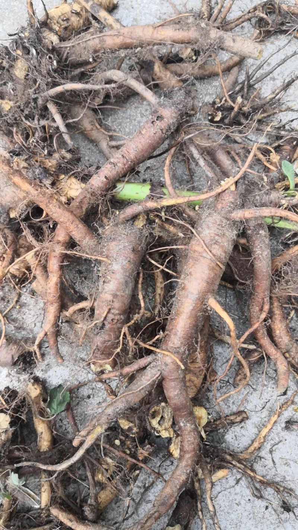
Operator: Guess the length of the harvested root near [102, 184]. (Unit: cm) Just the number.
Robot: 23.5
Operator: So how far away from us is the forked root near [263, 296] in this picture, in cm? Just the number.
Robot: 34.1
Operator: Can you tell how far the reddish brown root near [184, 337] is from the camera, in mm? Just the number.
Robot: 323
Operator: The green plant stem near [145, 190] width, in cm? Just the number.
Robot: 1.4
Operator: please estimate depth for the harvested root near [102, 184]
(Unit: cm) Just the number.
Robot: 33.3
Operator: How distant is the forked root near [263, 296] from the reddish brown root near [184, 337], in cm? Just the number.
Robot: 7.6
